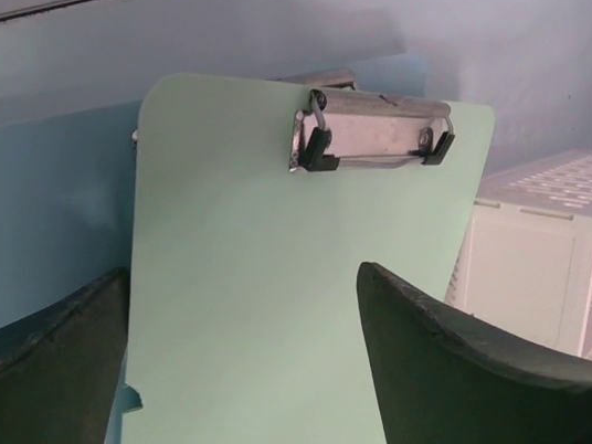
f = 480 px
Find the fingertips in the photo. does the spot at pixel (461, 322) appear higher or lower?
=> Lower
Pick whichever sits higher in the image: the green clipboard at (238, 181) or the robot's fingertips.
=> The green clipboard at (238, 181)
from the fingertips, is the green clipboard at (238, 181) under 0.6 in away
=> No
